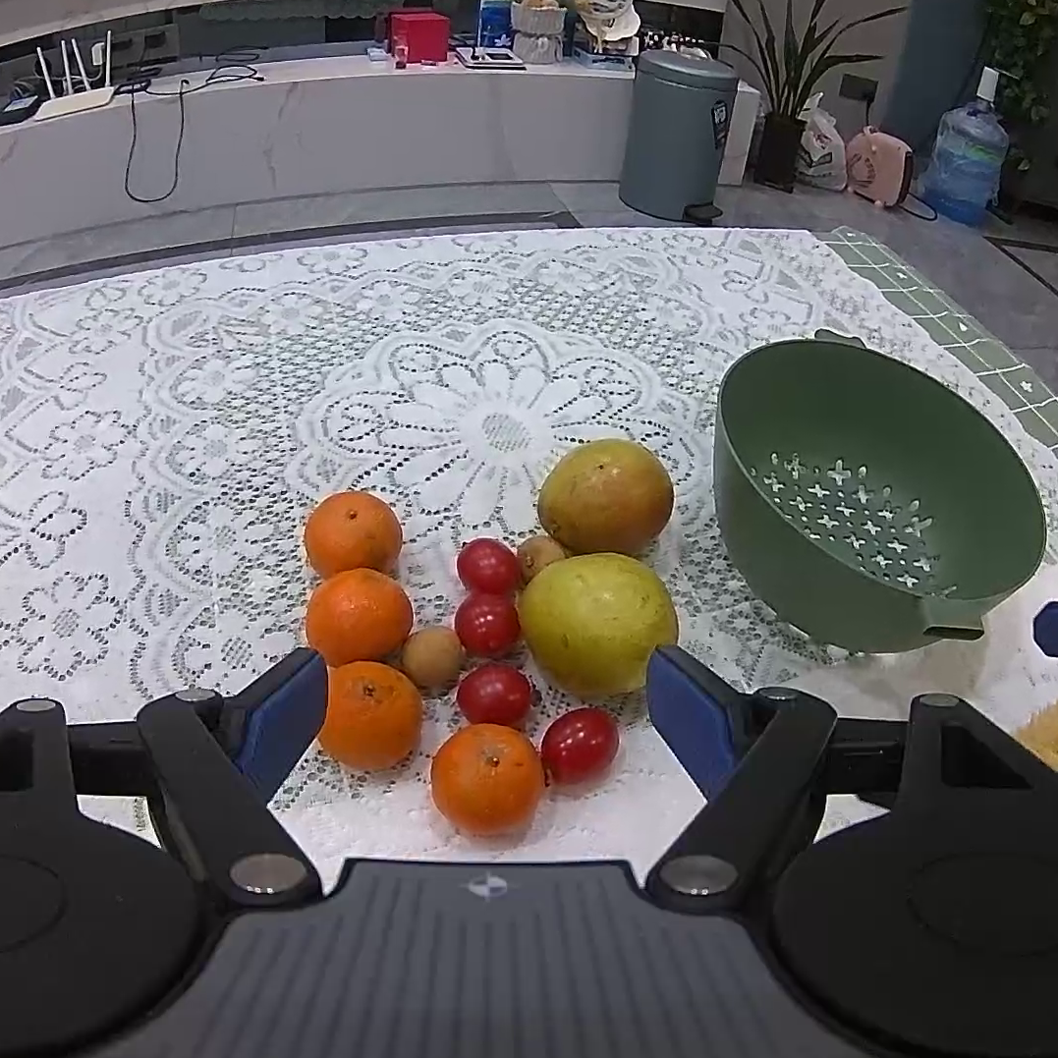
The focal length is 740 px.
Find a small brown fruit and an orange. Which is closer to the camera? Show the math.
Small brown fruit: pixel (430, 656), depth ≈ 31.0 cm
Orange: pixel (375, 705), depth ≈ 27.6 cm
Comparison: 27.6 < 31.0
Closer to the camera: orange
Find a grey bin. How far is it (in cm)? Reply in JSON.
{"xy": [681, 111], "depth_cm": 151.6}
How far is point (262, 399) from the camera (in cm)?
46.1
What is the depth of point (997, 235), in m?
2.053
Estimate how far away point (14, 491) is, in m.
0.387
